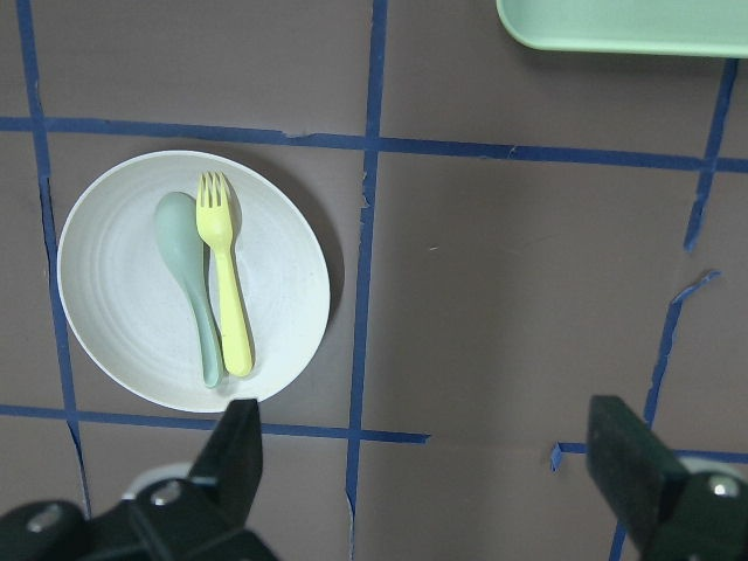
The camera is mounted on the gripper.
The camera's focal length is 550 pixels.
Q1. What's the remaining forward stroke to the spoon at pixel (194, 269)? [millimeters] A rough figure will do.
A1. about 243 mm

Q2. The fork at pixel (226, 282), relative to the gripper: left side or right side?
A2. left

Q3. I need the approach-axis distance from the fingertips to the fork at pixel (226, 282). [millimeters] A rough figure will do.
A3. about 245 mm

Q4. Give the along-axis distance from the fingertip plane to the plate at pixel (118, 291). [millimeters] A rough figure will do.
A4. about 252 mm

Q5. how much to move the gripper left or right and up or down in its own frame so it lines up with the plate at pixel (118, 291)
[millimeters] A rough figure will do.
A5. left 219 mm, down 24 mm

